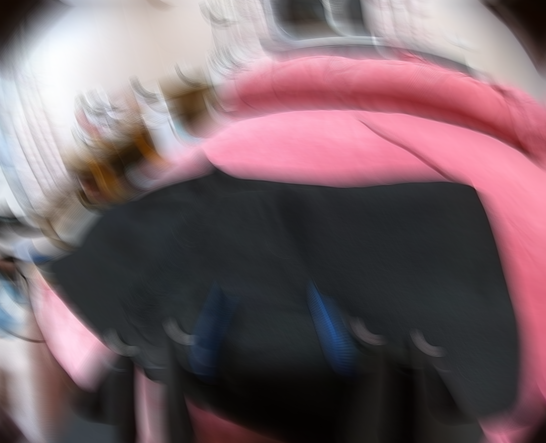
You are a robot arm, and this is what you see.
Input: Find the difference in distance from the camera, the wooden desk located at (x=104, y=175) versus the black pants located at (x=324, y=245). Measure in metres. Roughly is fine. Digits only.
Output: 0.76
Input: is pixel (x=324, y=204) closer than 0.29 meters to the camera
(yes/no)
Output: Yes.
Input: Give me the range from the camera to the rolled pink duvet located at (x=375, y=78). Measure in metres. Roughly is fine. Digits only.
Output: 0.43
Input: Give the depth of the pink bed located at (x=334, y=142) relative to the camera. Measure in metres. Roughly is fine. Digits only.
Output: 0.30
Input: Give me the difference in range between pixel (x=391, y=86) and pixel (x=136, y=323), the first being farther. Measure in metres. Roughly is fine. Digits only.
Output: 0.29
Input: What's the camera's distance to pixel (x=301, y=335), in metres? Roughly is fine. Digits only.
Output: 0.11
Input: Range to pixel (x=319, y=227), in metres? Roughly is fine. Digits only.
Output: 0.15
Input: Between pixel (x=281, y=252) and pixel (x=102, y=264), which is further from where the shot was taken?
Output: pixel (x=102, y=264)
